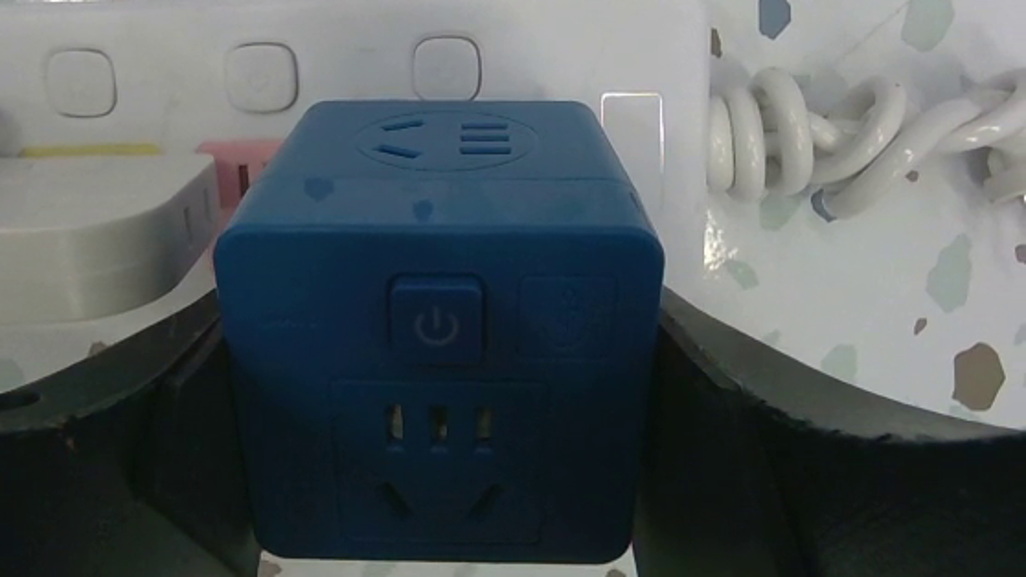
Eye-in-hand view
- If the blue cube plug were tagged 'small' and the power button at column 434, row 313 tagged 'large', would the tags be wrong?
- yes
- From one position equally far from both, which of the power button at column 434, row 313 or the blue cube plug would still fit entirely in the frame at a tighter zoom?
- the power button
